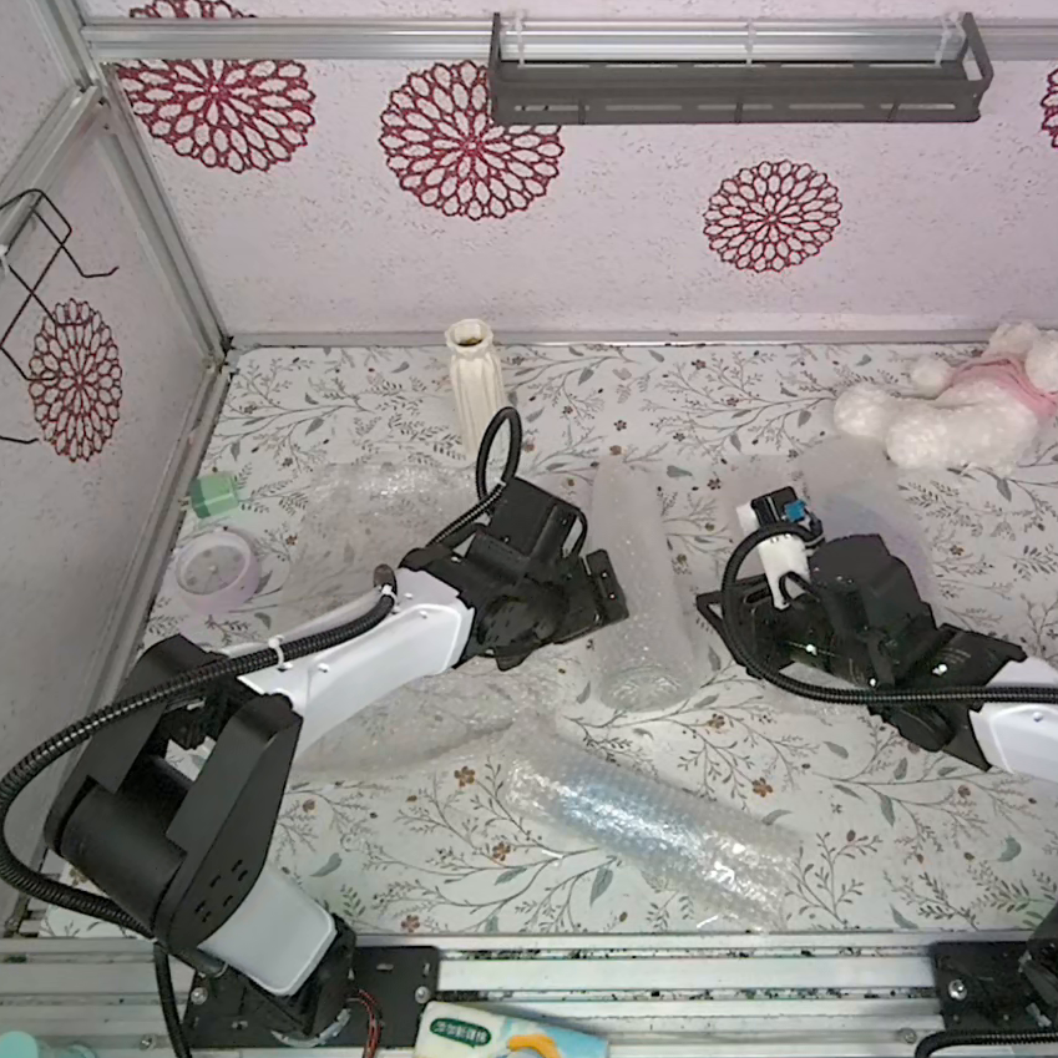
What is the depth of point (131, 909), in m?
0.445
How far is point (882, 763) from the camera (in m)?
0.882
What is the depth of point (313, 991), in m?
0.655
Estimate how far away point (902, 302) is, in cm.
125.7
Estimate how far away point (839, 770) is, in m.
0.877
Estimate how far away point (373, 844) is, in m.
0.834
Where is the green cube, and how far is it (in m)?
(214, 496), 1.065 m
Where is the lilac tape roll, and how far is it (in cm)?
(219, 573), 98.4 cm
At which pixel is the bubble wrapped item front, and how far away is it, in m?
(733, 872), 0.779 m
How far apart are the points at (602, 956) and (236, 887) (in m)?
0.424
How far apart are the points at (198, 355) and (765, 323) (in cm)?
77.2
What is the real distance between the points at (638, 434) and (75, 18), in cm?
73.3
